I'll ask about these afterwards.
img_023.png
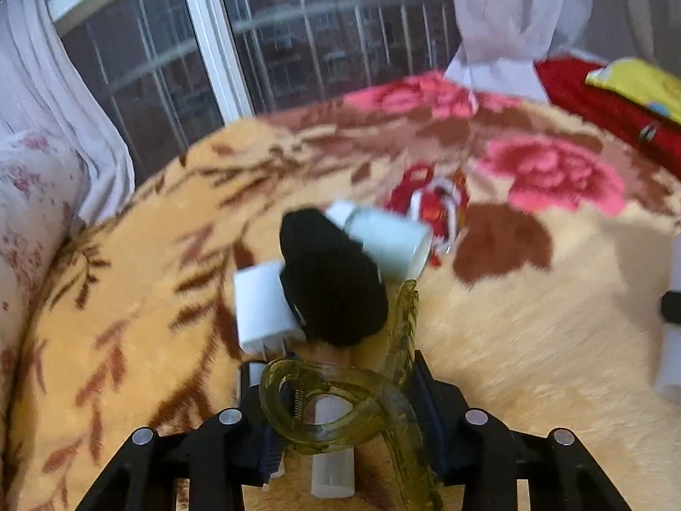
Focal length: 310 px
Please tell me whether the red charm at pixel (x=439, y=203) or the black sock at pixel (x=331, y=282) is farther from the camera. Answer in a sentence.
The red charm is the farther one.
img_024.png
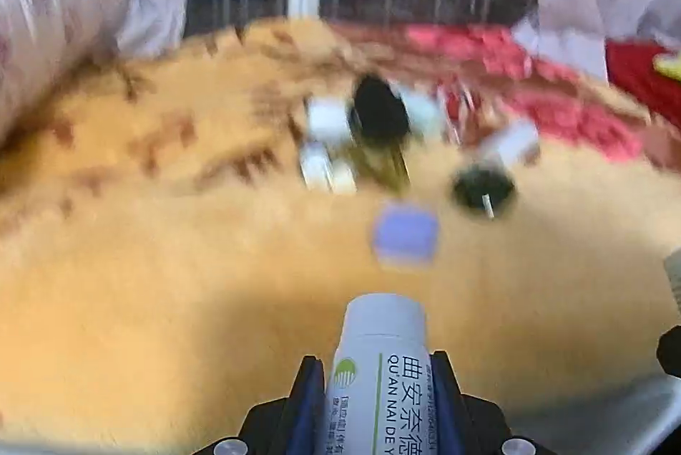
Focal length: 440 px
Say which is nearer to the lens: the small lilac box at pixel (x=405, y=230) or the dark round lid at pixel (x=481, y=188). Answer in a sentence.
Pretty sure it's the small lilac box.
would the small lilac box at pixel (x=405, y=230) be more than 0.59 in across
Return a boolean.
true
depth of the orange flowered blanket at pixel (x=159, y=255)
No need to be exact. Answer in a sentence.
It's about 8 in away.
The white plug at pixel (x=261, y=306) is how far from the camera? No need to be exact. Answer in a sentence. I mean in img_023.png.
Its depth is about 7 in.
